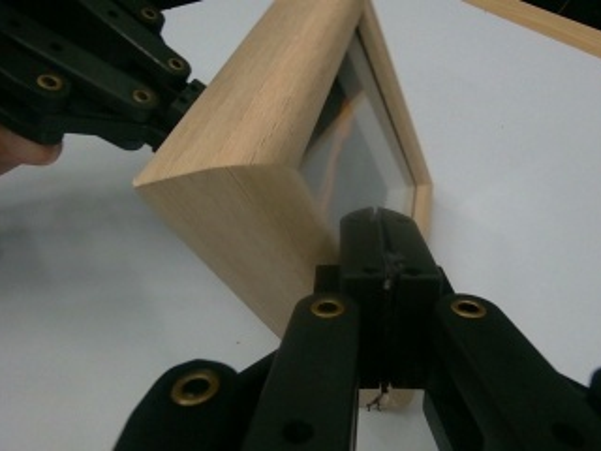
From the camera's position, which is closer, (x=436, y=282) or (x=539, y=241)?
(x=436, y=282)

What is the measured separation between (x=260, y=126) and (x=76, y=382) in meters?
0.157

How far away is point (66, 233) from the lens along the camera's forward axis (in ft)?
0.761

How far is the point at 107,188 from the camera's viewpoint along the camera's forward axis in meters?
0.254

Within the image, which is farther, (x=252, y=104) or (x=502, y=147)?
(x=502, y=147)

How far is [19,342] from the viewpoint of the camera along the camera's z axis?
191 millimetres

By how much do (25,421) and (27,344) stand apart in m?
0.035

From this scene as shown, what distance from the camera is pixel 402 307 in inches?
2.91

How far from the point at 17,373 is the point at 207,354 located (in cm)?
8.0

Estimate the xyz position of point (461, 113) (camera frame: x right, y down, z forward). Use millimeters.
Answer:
(113, -79, 279)

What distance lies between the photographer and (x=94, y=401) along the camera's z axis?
0.171 metres

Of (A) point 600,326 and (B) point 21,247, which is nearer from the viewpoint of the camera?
(A) point 600,326

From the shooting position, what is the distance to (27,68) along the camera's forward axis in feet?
0.397

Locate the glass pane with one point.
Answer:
(350, 170)

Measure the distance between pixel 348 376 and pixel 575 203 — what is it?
0.728ft

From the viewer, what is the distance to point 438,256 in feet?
0.663

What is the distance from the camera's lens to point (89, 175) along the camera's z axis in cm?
26.2

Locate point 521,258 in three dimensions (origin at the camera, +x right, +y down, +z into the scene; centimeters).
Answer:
(11.1, 1.7, 19.7)
